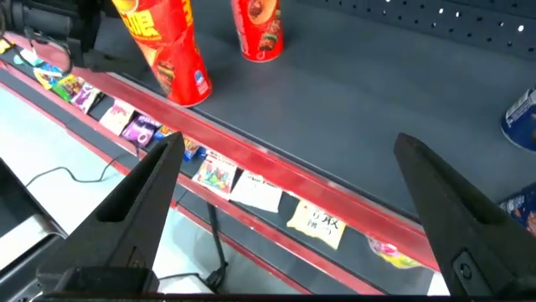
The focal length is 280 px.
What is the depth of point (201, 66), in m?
0.333
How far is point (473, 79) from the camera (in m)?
0.351
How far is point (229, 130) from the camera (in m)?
0.342
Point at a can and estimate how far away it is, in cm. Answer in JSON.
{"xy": [255, 13], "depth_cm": 33.4}
